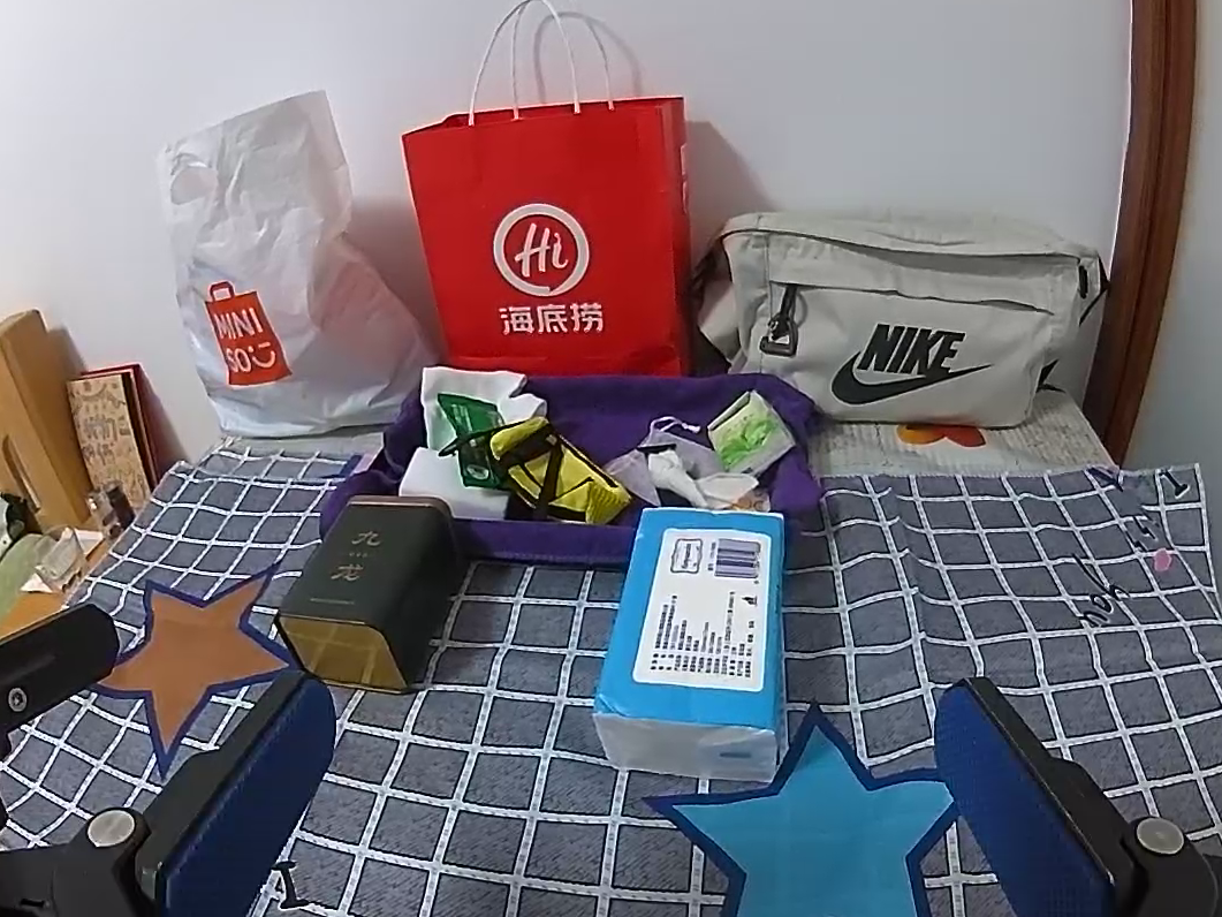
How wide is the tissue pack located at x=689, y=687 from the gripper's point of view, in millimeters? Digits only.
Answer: 89
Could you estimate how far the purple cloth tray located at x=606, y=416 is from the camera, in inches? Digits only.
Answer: 25.1
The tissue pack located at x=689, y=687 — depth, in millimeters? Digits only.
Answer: 333
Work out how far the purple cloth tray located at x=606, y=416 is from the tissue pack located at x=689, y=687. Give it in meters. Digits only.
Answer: 0.347
